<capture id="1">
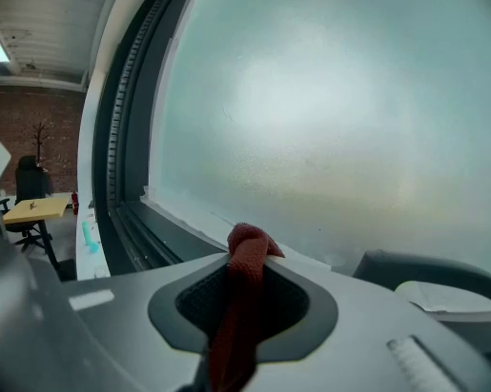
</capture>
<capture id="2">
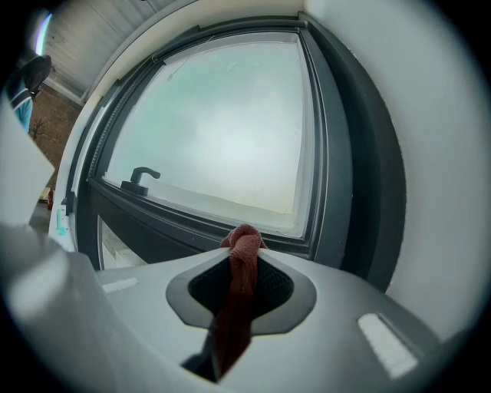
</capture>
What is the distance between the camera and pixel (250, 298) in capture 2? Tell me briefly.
Roughly 7.7cm.
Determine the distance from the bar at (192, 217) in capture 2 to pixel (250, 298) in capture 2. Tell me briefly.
It comes to 12.7cm.
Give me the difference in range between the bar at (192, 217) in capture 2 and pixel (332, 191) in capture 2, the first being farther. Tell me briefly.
Roughly 5.8cm farther from the camera.
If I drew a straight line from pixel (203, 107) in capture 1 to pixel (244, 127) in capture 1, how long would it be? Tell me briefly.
Looks like 8.1cm.
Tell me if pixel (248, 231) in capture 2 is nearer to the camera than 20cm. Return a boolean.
true
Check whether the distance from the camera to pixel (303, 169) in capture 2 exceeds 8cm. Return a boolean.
true
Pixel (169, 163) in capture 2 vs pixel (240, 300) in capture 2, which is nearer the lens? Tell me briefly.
pixel (240, 300) in capture 2
